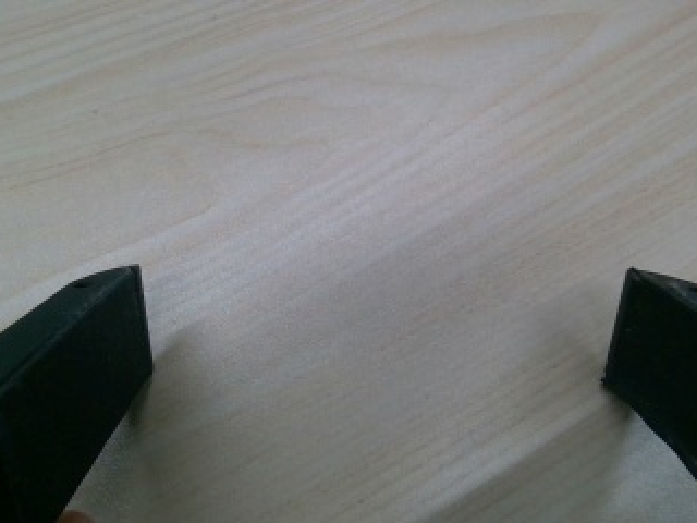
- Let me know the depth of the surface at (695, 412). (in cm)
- 7.0 cm
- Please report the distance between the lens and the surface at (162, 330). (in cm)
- 10.1 cm
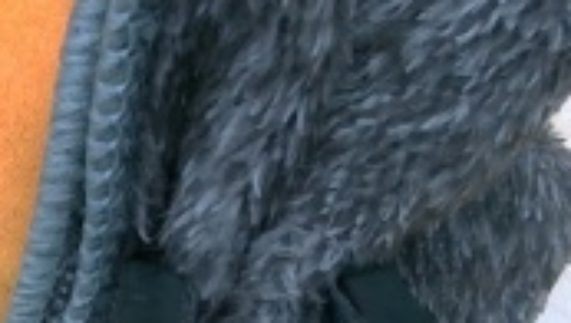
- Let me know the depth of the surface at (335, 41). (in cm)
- 8.5 cm
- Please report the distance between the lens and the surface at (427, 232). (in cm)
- 9.9 cm
